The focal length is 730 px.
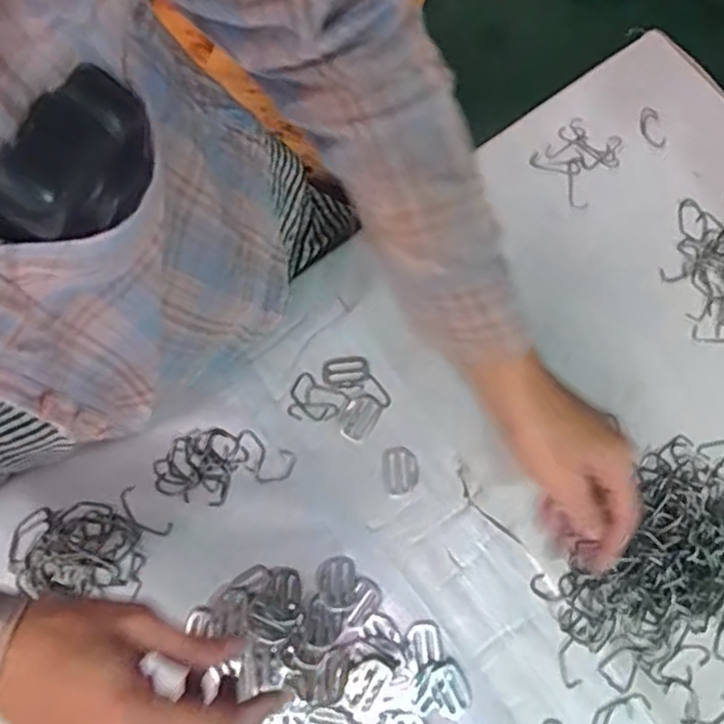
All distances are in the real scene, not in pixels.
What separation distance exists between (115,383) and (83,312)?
0.074 metres

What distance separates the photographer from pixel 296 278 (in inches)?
22.41

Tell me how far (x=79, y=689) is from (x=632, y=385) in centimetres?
40.2

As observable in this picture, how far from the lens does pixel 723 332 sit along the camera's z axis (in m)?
0.538

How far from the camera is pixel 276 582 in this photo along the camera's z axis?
0.518 m

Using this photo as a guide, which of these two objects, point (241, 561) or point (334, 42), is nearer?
point (334, 42)

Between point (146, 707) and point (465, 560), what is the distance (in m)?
0.242

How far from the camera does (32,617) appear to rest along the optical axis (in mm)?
343

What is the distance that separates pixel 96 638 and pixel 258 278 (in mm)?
238

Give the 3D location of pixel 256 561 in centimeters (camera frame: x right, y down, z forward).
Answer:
(-7.1, 13.8, 52.3)

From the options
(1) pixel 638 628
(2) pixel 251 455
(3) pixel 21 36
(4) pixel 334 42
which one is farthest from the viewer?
(2) pixel 251 455

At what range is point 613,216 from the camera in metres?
0.570

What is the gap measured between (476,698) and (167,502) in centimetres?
25.2

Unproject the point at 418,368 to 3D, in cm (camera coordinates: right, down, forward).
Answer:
(4.3, 0.4, 55.0)

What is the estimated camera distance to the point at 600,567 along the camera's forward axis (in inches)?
17.07

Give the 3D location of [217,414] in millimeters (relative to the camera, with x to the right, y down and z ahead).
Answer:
(-104, 38, 552)

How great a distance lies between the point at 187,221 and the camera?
41.9 centimetres

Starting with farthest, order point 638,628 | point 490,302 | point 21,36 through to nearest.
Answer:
point 638,628 → point 490,302 → point 21,36

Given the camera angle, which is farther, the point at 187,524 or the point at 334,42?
the point at 187,524

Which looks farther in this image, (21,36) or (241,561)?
(241,561)

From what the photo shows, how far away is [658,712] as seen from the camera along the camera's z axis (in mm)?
479

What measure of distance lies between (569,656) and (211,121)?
1.353 ft

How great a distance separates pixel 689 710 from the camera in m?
0.478
